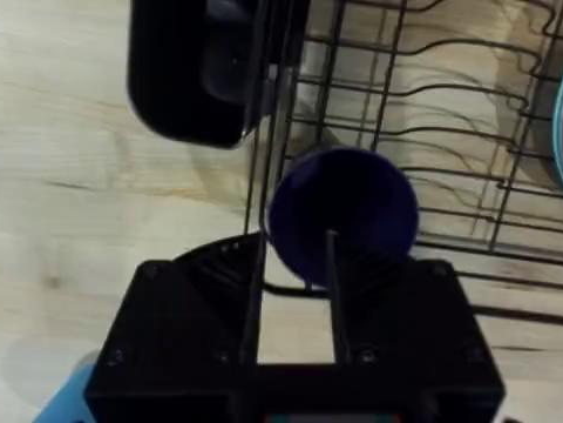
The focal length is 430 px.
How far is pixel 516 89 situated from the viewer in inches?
12.42

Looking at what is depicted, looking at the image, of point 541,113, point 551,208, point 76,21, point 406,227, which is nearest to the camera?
point 406,227

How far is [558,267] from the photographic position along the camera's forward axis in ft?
1.193

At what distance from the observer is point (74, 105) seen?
313 millimetres

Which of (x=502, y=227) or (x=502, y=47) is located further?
(x=502, y=227)

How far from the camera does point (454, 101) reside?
0.318m

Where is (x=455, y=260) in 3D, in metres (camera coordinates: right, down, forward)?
(0.147, 0.041, 0.360)

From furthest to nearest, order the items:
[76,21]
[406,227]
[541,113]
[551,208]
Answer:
[551,208] > [541,113] > [76,21] > [406,227]

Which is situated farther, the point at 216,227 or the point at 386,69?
the point at 216,227

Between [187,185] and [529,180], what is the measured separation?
27.1 centimetres

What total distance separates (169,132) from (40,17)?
18.4 centimetres

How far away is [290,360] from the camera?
0.384 metres

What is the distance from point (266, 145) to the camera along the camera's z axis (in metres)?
0.326

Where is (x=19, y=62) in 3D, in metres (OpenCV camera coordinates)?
(-0.184, -0.105, 0.303)

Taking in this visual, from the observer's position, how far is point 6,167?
0.326 meters

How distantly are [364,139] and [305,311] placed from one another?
0.507 feet

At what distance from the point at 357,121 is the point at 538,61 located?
139 millimetres

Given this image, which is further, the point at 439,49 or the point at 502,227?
the point at 502,227

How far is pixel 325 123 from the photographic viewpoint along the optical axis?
0.319 metres

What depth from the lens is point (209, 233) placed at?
1.136 feet

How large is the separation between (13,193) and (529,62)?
399 mm

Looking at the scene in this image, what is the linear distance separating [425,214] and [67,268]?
29.4 cm

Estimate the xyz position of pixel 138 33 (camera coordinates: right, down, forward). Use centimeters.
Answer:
(-6.1, -7.6, 18.4)
